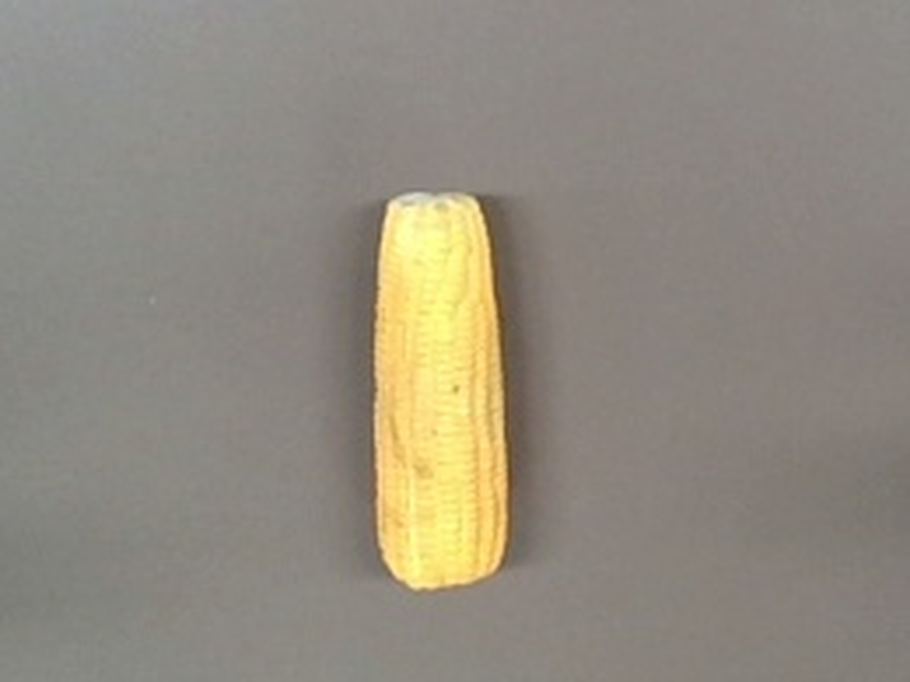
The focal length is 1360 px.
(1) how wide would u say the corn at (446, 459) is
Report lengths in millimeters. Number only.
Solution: 48
